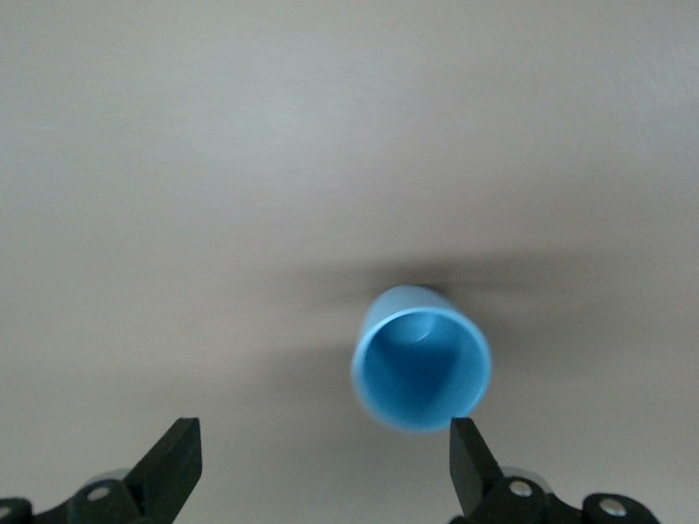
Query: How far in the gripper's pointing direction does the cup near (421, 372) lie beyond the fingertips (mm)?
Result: 140 mm
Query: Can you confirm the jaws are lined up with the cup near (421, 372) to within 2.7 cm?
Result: no
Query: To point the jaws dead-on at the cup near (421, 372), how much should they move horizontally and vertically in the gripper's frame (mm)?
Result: right: 59 mm / down: 27 mm
